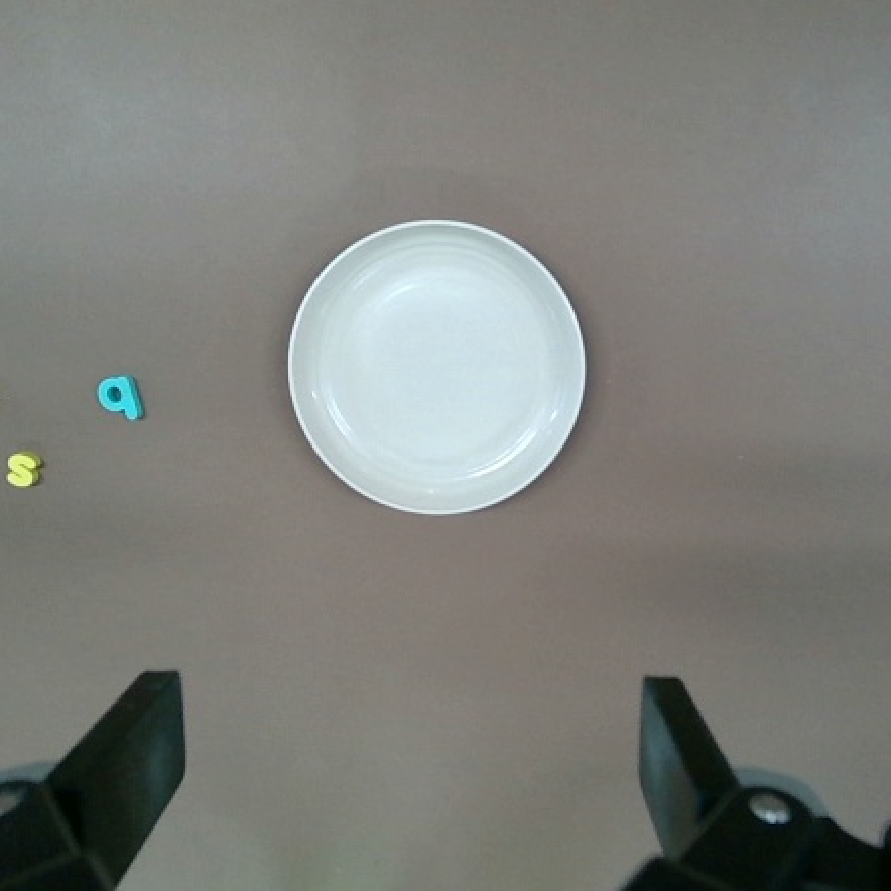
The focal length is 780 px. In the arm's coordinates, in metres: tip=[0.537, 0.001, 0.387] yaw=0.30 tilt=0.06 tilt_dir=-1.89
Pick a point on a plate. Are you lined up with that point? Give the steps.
Plate: pixel (436, 361)
Where the gripper would land: (470, 403)
Gap right in the image: about -0.023 m
Gap up in the image: about 0.029 m
Image right, in the arm's axes = (cos(yaw), sin(yaw)) = (cos(0.30), sin(0.30)) = (0.955, 0.296)
Image up, in the arm's axes = (-sin(yaw), cos(yaw)) = (-0.296, 0.955)
Move = gap right * image right + gap up * image up = -0.023 * (0.955, 0.296) + 0.029 * (-0.296, 0.955) = (-0.031, 0.021) m
Goal = tip + move = (0.537, 0.001) + (-0.031, 0.021) = (0.506, 0.022) m
Distance to move = sqrt((-0.031)^2 + 0.021^2) = 0.037 m
Lined up (within 0.02 m)? 0.037 >= 0.02, so no
